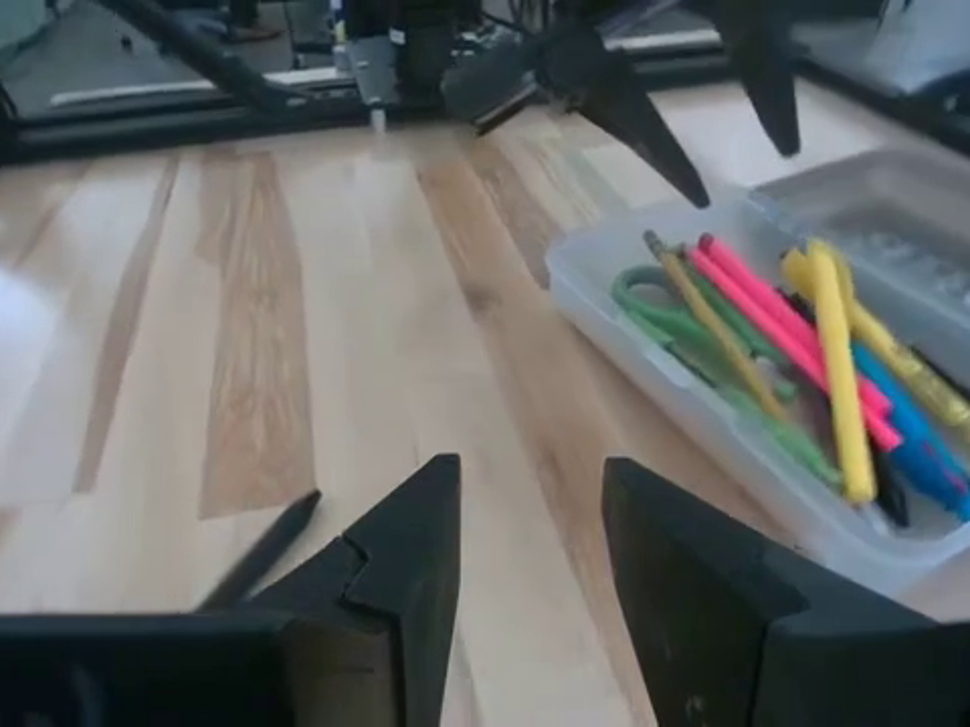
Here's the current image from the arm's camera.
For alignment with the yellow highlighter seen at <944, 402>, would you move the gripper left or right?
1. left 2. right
2
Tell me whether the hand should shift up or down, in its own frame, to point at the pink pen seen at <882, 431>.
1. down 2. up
1
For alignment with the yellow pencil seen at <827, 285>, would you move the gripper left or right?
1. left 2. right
2
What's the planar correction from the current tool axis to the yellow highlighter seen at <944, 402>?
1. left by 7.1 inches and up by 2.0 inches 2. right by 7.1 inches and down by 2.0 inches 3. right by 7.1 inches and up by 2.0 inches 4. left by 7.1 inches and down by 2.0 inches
2
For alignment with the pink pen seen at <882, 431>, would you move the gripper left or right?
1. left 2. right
2
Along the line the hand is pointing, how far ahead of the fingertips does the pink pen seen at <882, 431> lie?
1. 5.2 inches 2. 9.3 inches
1
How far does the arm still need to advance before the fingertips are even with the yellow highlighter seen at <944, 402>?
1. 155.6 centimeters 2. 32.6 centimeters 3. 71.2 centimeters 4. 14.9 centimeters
4
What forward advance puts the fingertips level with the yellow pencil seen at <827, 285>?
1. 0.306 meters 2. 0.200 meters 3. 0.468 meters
2
